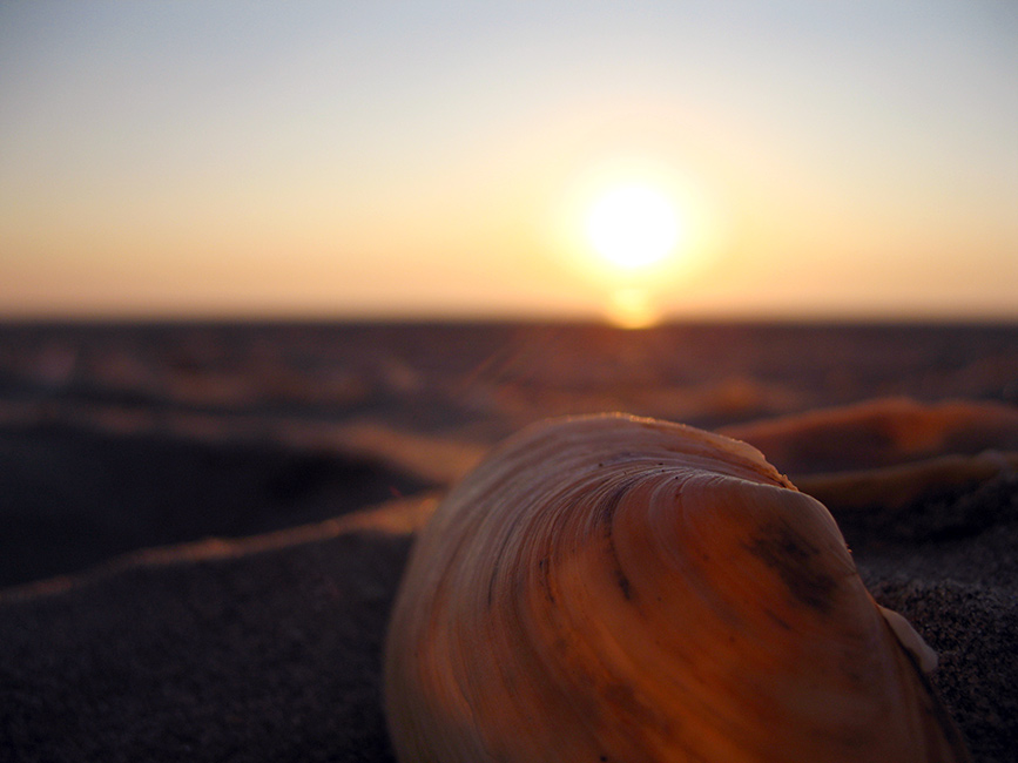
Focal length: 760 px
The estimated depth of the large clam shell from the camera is 3 inches.
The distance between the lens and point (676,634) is 3 inches.
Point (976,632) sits 4 inches from the camera.
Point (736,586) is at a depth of 3 inches.
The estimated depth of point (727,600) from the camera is 3 inches.
